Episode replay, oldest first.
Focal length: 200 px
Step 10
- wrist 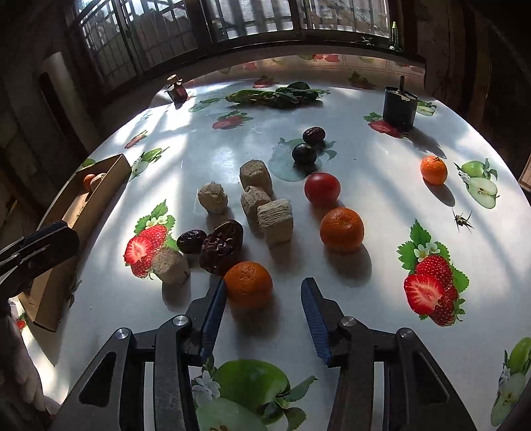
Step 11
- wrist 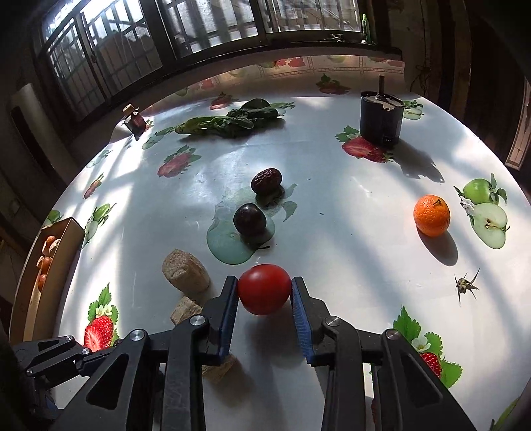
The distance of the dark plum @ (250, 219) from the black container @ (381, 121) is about 0.196 m.
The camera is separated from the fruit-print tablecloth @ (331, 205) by 0.171 m.
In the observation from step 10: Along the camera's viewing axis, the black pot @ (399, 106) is 0.218 m out.
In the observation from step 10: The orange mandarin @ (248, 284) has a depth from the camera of 0.115 m.
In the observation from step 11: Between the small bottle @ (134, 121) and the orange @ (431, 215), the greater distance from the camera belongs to the small bottle.
